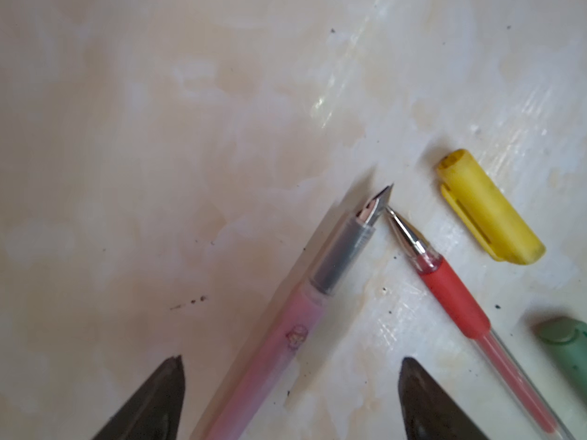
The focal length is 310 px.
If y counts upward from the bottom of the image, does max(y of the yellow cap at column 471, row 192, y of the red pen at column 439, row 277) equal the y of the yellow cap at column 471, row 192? Yes.
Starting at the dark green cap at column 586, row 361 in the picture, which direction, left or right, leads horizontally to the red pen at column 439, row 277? Left.
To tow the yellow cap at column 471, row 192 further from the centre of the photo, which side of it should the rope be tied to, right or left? Right.
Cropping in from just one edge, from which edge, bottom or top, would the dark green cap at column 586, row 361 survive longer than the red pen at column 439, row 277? Top.
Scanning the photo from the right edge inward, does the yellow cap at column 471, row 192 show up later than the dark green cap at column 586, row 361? Yes.
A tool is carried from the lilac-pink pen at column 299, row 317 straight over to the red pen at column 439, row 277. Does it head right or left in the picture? Right.
